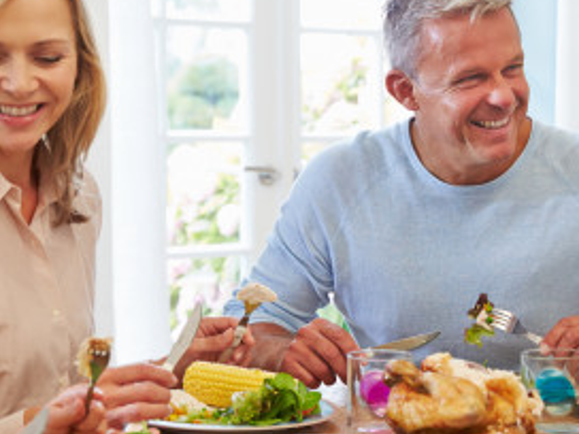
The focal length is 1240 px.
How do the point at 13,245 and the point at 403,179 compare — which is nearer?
the point at 13,245

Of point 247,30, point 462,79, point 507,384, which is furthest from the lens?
point 247,30

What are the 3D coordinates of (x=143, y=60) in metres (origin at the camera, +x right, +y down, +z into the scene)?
(-0.37, -0.40, 3.17)

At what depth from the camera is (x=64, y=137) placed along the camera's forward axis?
2006 mm

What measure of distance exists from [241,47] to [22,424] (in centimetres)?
238

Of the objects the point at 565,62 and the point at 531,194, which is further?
the point at 565,62

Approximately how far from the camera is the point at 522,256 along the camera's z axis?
2203mm

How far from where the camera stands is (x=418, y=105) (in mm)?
2333

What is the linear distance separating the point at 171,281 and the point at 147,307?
1.60 ft

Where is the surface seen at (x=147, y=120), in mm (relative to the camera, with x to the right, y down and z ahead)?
(-362, -249, 3186)

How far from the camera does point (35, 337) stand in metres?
1.84

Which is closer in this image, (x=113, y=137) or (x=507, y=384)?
(x=507, y=384)

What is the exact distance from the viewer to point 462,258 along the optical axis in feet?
7.28

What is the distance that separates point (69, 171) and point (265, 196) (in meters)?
1.82

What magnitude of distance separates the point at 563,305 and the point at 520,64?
1.47ft

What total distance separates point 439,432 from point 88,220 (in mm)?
854

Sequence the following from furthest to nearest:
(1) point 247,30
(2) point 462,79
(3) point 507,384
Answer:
(1) point 247,30 > (2) point 462,79 > (3) point 507,384

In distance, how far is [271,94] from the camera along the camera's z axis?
3806 mm

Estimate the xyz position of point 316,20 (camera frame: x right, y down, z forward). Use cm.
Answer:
(9, -63, 394)

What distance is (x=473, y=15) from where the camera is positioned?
7.21 feet

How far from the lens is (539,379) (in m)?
1.55

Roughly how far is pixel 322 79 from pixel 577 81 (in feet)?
2.77

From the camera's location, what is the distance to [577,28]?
13.1ft
